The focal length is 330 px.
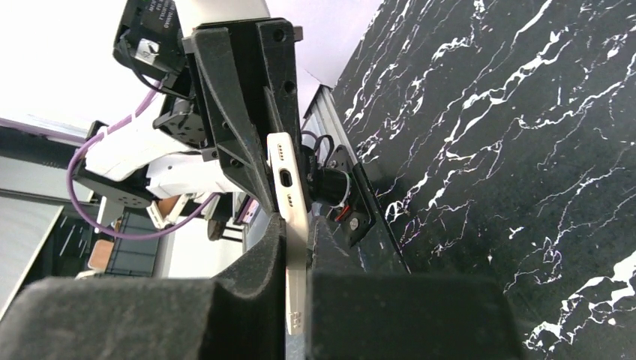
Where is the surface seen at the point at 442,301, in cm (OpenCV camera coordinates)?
(1.2, 1.2, 3.2)

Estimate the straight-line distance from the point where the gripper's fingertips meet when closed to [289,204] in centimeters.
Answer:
1.4

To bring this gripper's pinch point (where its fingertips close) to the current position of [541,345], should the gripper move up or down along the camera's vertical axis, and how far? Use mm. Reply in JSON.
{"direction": "down", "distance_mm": 111}

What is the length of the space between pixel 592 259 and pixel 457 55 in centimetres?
27.8

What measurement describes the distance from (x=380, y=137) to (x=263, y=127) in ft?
1.07

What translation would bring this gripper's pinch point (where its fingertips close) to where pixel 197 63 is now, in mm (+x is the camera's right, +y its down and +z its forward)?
(-68, -93, 53)

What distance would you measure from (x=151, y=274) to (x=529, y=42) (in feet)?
8.43

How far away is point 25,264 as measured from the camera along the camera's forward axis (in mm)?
2348

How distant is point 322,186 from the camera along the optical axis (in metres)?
0.52

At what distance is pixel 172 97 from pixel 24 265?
113.74 inches

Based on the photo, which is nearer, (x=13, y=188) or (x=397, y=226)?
(x=397, y=226)

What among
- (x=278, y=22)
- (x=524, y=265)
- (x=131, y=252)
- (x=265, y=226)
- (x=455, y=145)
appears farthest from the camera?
(x=131, y=252)

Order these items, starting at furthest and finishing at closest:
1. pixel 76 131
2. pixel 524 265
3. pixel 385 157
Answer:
pixel 76 131
pixel 385 157
pixel 524 265

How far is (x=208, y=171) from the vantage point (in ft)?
1.57

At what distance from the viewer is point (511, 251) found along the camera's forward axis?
11.54 inches

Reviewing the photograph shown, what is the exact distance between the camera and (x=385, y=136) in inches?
19.98

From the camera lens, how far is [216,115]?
0.727ft

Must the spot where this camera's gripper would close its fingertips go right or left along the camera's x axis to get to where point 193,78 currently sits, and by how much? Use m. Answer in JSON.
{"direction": "left", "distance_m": 0.079}

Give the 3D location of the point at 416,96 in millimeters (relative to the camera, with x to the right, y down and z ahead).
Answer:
(139, -124, 461)

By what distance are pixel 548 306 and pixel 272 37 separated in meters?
0.29

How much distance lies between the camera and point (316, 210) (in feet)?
2.10

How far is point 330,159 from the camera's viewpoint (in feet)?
2.09

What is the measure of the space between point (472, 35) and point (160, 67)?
35.5 centimetres

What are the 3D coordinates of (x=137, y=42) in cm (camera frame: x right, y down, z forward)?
(-14.0, -10.9, 24.8)

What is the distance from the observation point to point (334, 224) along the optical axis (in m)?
0.57

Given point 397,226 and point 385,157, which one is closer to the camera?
point 397,226

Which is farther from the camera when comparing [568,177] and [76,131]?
[76,131]
